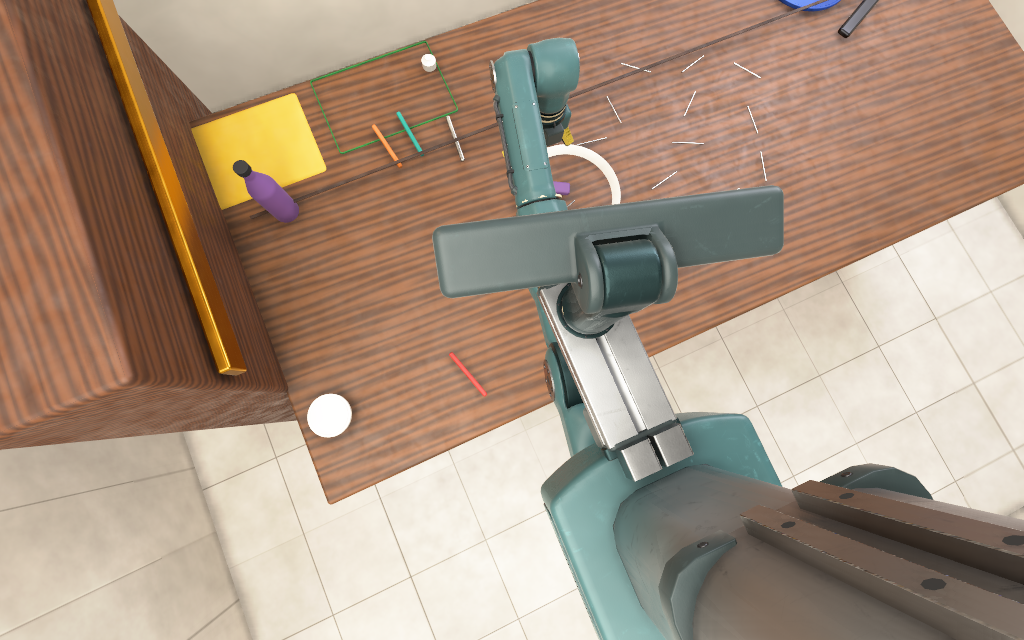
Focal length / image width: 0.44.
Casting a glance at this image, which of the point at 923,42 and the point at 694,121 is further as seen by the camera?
the point at 923,42

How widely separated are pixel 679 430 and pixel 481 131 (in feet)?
3.28

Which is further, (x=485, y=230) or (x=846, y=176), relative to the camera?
(x=846, y=176)

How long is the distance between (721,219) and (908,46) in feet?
5.21

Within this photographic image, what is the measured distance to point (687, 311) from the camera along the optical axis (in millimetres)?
1143

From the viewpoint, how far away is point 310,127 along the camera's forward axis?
3.854 ft

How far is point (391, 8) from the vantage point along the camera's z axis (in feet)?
5.78

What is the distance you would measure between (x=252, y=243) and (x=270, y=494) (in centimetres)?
107.6

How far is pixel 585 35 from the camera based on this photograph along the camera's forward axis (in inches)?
49.69

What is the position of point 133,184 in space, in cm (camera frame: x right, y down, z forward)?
(-64.0, -22.9, 78.9)

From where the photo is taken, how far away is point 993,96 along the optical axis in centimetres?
129.7

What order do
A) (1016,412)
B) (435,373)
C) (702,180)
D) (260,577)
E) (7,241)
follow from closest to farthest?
(7,241), (435,373), (702,180), (260,577), (1016,412)

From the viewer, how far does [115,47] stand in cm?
87.4

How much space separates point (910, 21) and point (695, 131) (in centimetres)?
74.4

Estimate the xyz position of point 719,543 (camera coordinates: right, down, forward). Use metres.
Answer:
(0.091, 0.098, 0.204)

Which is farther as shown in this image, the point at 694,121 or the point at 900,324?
the point at 900,324

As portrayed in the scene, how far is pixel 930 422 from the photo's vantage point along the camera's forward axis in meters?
1.92

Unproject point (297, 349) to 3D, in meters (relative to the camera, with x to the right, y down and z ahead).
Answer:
(-0.496, 0.068, 1.078)

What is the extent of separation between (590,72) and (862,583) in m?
1.33

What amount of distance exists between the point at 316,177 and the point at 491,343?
23.52 inches

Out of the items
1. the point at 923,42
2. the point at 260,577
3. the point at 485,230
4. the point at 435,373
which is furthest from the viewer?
the point at 260,577

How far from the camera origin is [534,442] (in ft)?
5.97

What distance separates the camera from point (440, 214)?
1153 millimetres
